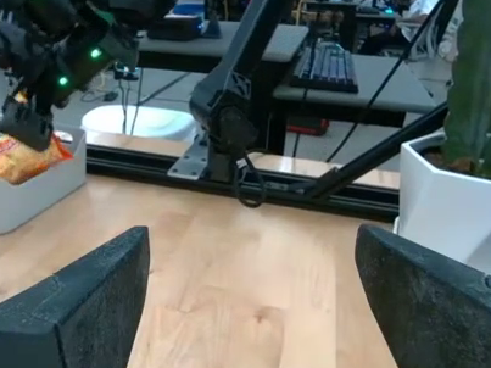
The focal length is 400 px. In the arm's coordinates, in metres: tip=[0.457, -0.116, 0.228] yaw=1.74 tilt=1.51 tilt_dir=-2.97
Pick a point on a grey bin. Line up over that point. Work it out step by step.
Grey bin: at (6, 187)
Spot straight below the gripper: below the image
Gap right in the image ≈ -0.256 m
Gap up in the image ≈ 0.336 m
Image right, in the arm's axes = (cos(yaw), sin(yaw)) = (cos(1.74), sin(1.74)) = (-0.168, 0.986)
Image up, in the arm's axes = (-sin(yaw), cos(yaw)) = (-0.986, -0.168)
Move = gap right × image right + gap up × image up = -0.256 × (-0.168, 0.986) + 0.336 × (-0.986, -0.168) = (-0.288, -0.309) m
Goal = tip + move = (0.457, -0.116) + (-0.288, -0.309) = (0.169, -0.425) m
Length of the move = √((-0.288)² + (-0.309)²) = 0.422 m
Already lined up (within 0.02 m)? 0.422 ≥ 0.02, so no
